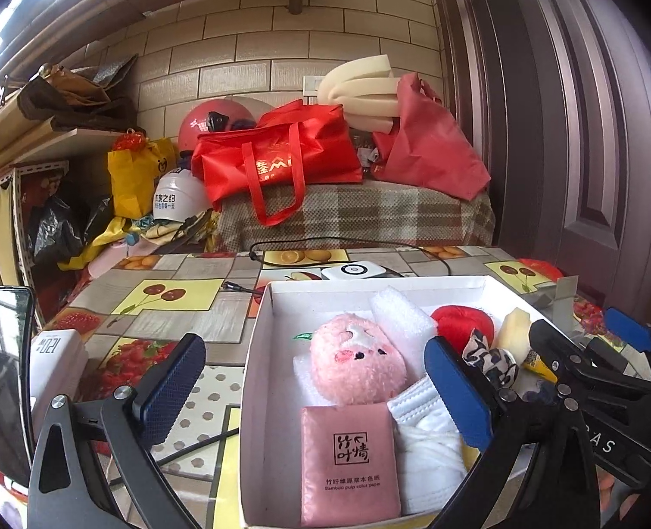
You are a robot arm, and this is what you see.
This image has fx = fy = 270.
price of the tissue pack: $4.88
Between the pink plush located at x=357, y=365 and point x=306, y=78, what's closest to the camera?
The pink plush located at x=357, y=365
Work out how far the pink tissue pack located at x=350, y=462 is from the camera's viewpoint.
~10.3 centimeters
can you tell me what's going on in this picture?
black grippers with blue pads reach over a table with a patterned fruit cover, where an open white box holds a few small items, with bags and helmets behind it.
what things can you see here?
white box, pink plush, tissue pack, red bags, helmets, black grippers, dark door
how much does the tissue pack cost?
the tissue pack costs $4.88.
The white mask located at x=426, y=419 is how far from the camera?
~12.0 centimeters
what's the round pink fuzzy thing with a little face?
a plush toy
